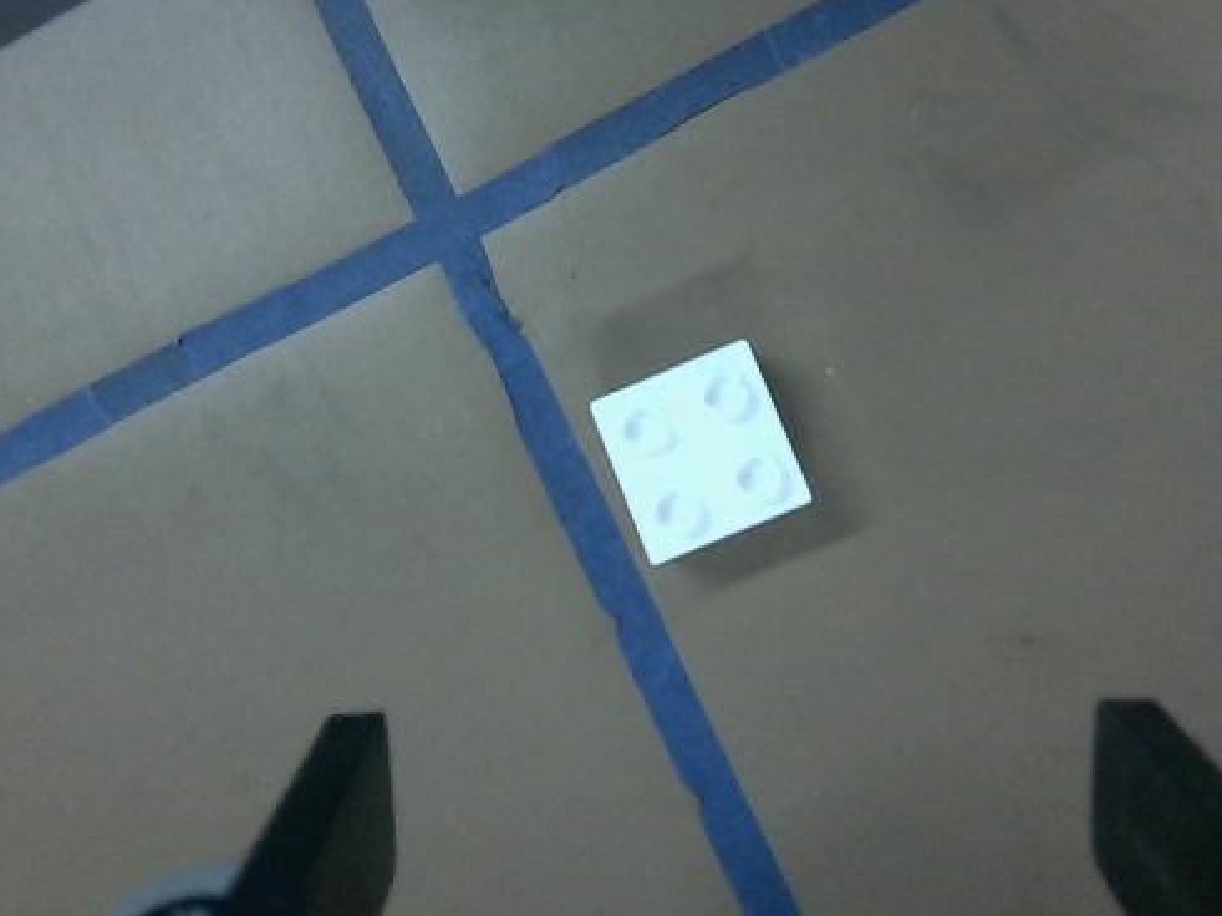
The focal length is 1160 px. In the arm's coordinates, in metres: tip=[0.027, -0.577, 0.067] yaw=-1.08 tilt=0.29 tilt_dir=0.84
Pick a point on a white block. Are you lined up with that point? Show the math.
White block: pixel (698, 444)
Spot straight below the gripper: (747, 669)
Gap right in the picture ≈ -0.008 m
Gap up in the picture ≈ 0.043 m
Picture right, in the arm's axes = (cos(yaw), sin(yaw)) = (cos(-1.08), sin(-1.08)) = (0.471, -0.882)
Picture up, in the arm's axes = (-sin(yaw), cos(yaw)) = (0.882, 0.471)
Move = gap right × picture right + gap up × picture up = -0.008 × (0.471, -0.882) + 0.043 × (0.882, 0.471) = (0.034, 0.027) m
New position = tip + move = (0.027, -0.577) + (0.034, 0.027) = (0.061, -0.550) m
Length of the move = √(0.034² + 0.027²) = 0.043 m
Lined up (within 0.02 m)? 0.043 ≥ 0.02, so no
